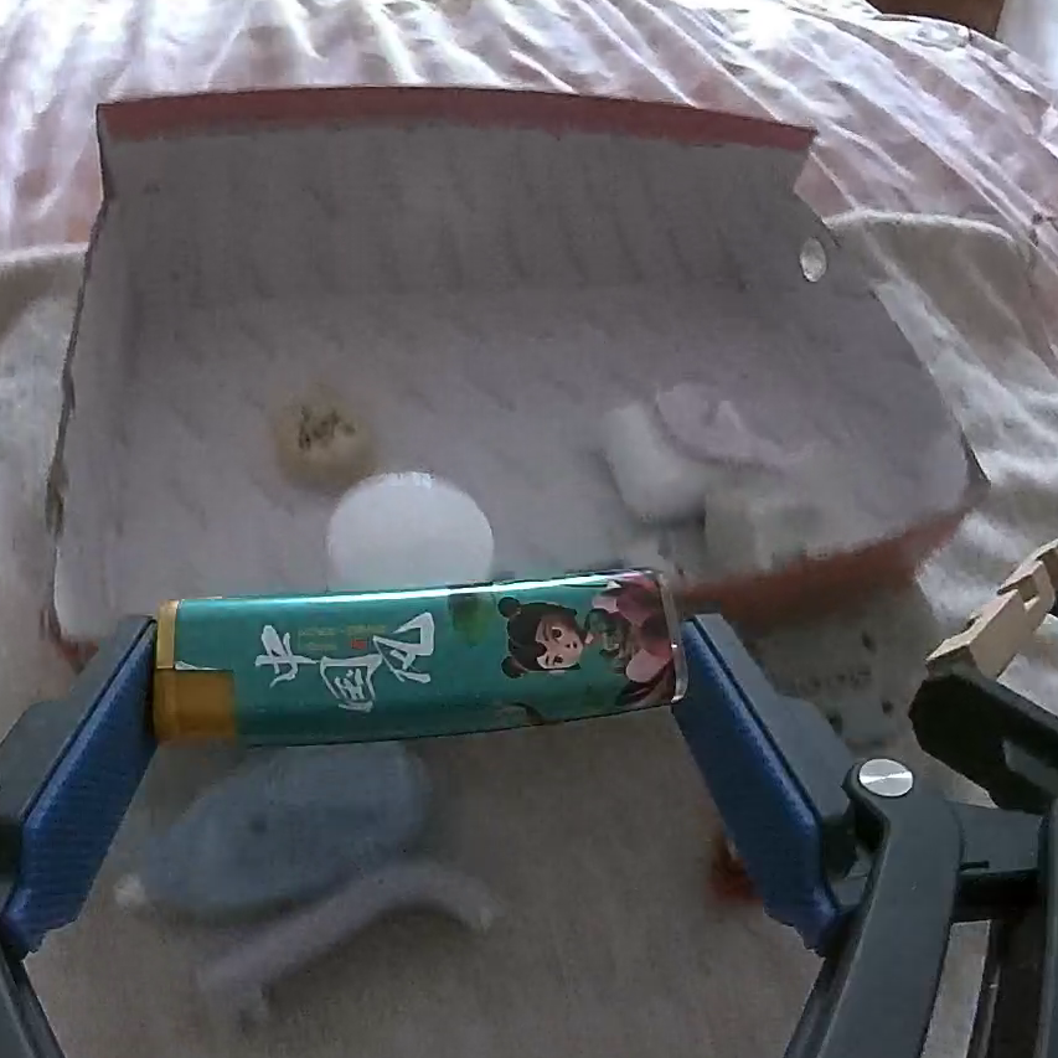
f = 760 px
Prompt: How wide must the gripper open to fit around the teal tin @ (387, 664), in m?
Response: 0.022 m

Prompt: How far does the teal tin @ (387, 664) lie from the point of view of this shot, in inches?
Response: 4.2 in

